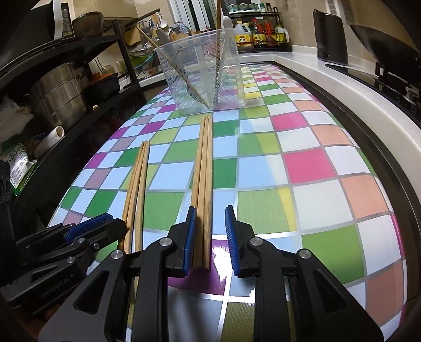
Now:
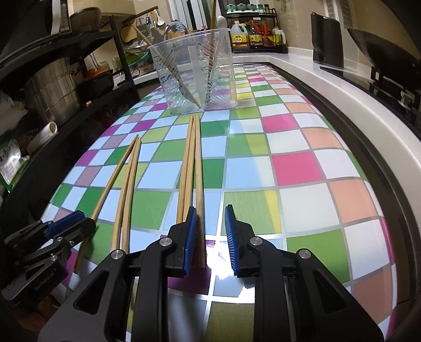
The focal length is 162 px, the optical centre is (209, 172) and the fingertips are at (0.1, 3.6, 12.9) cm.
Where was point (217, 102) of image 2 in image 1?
[225, 102]
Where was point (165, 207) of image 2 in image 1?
[178, 207]
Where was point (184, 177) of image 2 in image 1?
[197, 177]
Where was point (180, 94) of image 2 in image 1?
[188, 95]
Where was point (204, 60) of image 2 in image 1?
[211, 60]
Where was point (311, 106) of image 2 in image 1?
[319, 103]
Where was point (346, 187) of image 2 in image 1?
[357, 183]
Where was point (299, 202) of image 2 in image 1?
[313, 199]
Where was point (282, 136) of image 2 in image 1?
[292, 134]
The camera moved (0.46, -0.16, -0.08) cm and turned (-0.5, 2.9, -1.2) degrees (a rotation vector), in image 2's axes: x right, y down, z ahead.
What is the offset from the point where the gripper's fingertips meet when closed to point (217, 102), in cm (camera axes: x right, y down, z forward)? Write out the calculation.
Match in image 1: (225, 102)
Lens distortion: small
Corrected for the turn = (225, 102) rotated by (0.5, -2.9, 1.2) degrees = (218, 101)
Shift in x = 218 - 217 = 1 px, too small to triangulate
Depth: about 28.6 cm
Right of the camera: about 1.4 cm
Down from the camera: about -13.2 cm
Offset = (right, down, depth) - fingertips = (1.4, -13.2, 28.6) - (0.1, 3.6, 12.9) = (1.3, -16.8, 15.7) cm
If I closed now, would that point be between the fingertips? no
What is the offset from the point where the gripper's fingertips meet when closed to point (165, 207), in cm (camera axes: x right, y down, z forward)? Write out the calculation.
Match in image 1: (178, 207)
Lens distortion: small
Corrected for the turn = (178, 207) rotated by (0.5, -2.9, 1.2) degrees = (169, 205)
Shift in x = 169 - 165 = 4 px, too small to triangulate
Depth: about 14.7 cm
Right of the camera: about -4.3 cm
Down from the camera: about 3.3 cm
Offset = (right, down, depth) - fingertips = (-4.3, 3.3, 14.7) - (0.1, 3.6, 12.9) = (-4.4, -0.3, 1.8) cm
If I closed now, would that point be between the fingertips? no
